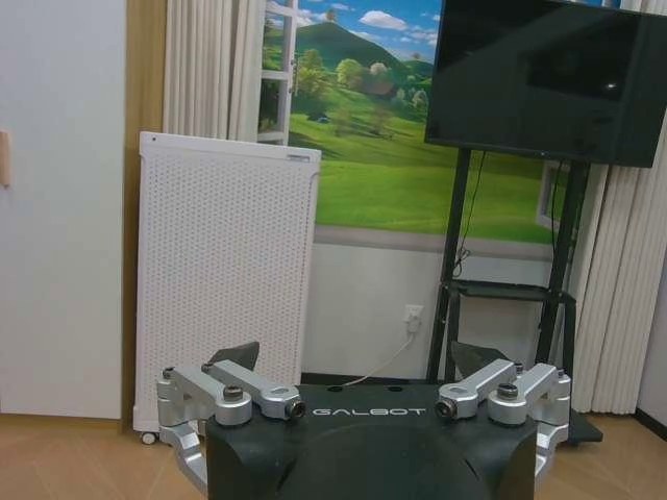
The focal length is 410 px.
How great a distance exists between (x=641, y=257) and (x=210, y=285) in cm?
184.3

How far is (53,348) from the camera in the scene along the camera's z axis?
137.8 centimetres

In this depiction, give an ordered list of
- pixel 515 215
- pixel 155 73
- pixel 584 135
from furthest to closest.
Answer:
pixel 515 215, pixel 584 135, pixel 155 73

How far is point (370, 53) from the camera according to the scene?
68.89 inches

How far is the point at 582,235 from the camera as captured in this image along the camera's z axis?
186.0 cm

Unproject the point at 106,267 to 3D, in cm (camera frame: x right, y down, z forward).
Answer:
(-75.1, 3.7, 134.1)

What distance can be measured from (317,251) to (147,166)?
81.9cm

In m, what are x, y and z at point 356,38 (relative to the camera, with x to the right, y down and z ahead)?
(0.091, -0.928, 1.736)

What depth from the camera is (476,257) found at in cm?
193.4

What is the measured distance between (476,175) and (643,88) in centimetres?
69.1

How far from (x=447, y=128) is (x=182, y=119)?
102.8 centimetres

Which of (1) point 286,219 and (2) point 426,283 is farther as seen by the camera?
(2) point 426,283

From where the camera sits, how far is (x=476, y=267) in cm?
194.3

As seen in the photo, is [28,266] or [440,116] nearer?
[28,266]

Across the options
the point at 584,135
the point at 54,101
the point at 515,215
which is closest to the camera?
the point at 54,101

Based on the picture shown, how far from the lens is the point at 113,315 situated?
53.91 inches

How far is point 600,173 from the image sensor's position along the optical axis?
1767mm

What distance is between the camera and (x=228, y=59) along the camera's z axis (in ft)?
5.19

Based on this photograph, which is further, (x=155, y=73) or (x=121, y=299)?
(x=155, y=73)

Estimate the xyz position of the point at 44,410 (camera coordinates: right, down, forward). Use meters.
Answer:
(-1.015, 0.541, 1.417)

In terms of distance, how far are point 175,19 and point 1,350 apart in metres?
1.34

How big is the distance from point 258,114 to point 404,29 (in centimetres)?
72.0

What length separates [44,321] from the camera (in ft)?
4.46
